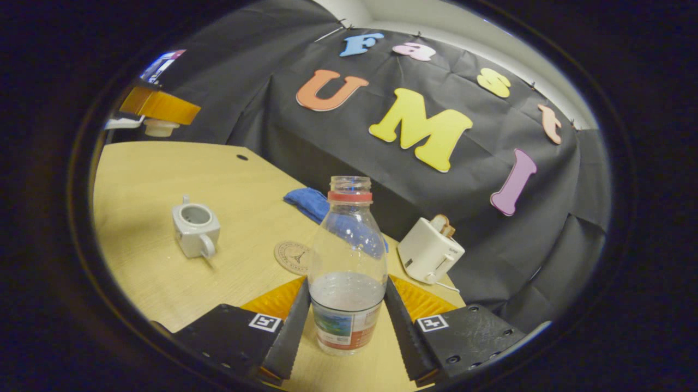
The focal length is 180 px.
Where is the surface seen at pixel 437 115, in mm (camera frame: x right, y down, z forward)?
(354, -395, 573)

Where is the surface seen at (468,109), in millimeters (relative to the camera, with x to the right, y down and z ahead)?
(514, -449, 529)

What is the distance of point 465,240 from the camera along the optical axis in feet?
1.868

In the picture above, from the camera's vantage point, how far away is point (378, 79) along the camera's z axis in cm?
65.2

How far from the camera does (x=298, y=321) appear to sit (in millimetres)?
80

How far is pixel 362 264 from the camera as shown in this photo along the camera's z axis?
106 mm

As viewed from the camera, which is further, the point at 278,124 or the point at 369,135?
the point at 278,124

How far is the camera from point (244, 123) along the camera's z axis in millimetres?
869

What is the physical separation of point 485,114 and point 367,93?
557mm

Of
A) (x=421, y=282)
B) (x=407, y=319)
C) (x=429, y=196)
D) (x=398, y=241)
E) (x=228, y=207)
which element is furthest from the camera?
(x=398, y=241)

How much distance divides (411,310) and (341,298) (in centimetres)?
4.6

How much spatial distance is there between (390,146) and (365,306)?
644 mm

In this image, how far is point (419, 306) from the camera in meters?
0.082

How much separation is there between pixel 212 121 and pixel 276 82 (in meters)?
0.477

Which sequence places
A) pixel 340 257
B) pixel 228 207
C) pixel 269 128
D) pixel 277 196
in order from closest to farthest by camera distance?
pixel 340 257 < pixel 228 207 < pixel 277 196 < pixel 269 128

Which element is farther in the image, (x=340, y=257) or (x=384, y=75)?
(x=384, y=75)

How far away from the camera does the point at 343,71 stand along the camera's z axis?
693mm

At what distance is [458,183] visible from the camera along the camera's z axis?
0.555 metres

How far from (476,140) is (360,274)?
2.365 feet

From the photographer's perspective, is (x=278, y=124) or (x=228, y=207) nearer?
(x=228, y=207)

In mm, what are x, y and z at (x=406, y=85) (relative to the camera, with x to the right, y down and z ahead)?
(259, -603, 611)

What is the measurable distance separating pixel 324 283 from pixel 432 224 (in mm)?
520

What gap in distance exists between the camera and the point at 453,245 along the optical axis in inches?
15.05
